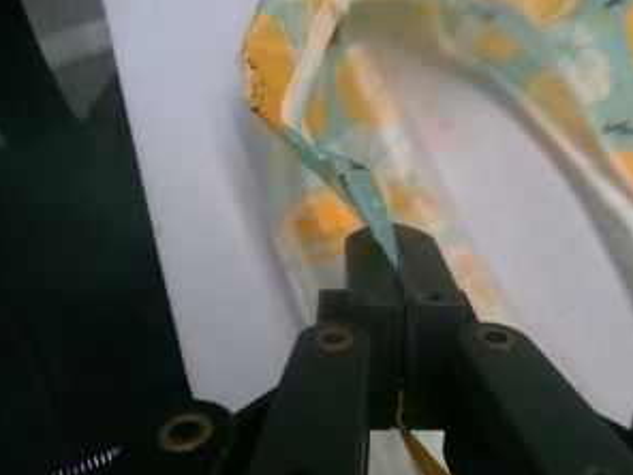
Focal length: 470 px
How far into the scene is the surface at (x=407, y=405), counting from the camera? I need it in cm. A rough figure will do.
Roughly 8 cm.
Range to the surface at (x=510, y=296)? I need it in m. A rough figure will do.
The camera is 0.14 m from the surface at (x=510, y=296).
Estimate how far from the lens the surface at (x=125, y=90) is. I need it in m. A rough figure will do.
Approximately 0.20 m.
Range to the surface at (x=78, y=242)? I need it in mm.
I'd say 189 mm.
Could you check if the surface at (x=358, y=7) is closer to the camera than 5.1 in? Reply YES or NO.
NO
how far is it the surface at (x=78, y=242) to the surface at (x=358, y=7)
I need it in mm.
Approximately 143 mm.
